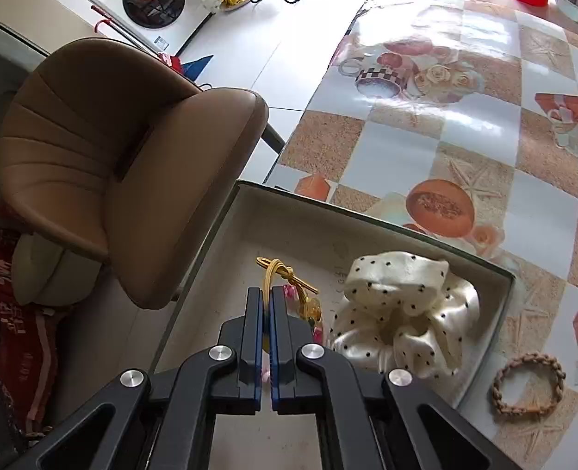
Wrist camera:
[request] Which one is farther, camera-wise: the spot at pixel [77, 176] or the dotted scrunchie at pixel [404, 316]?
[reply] spot at pixel [77, 176]
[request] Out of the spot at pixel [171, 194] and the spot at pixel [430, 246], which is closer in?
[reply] spot at pixel [430, 246]
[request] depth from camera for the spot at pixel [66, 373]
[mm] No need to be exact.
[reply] 1242
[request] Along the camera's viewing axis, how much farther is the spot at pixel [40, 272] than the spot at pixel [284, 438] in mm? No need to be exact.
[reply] 731
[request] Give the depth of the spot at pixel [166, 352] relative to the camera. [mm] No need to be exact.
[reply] 217
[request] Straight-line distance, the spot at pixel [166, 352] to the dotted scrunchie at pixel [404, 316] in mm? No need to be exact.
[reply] 192
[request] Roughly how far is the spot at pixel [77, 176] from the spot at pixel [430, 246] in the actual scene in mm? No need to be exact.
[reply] 822
